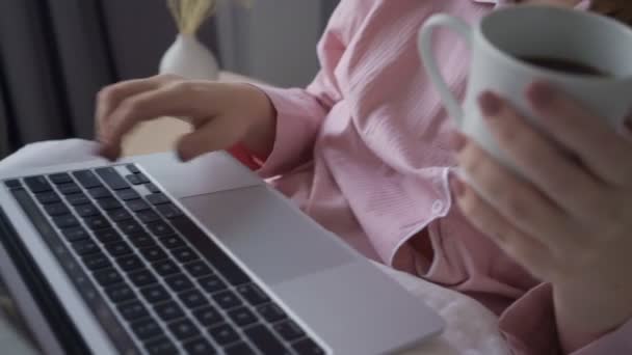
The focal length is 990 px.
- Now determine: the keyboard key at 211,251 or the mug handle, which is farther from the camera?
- the keyboard key
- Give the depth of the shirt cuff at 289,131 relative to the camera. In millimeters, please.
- about 986 mm
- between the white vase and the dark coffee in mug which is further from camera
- the white vase
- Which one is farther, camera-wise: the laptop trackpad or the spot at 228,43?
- the spot at 228,43
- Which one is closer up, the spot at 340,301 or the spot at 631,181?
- the spot at 631,181
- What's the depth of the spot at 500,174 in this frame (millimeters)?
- about 580 mm
